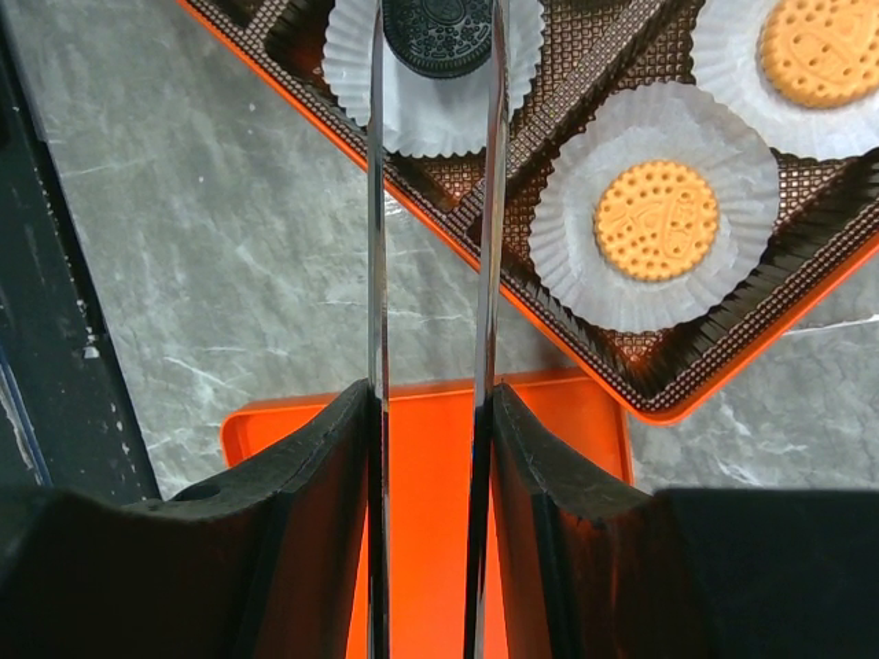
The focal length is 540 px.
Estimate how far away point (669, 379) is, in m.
0.201
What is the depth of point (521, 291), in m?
0.196
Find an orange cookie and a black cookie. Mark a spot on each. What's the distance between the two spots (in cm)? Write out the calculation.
Orange cookie: pixel (657, 213), depth ≈ 21.7 cm
Black cookie: pixel (441, 37), depth ≈ 19.4 cm
Gap in the image plane ≈ 10.5 cm
Depth gap = 21.7 − 19.4 = 2.3 cm
Distance = √(gap in the image plane² + depth gap²) = √(10.5² + 2.3²) = 10.7 cm
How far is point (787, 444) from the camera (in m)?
0.240
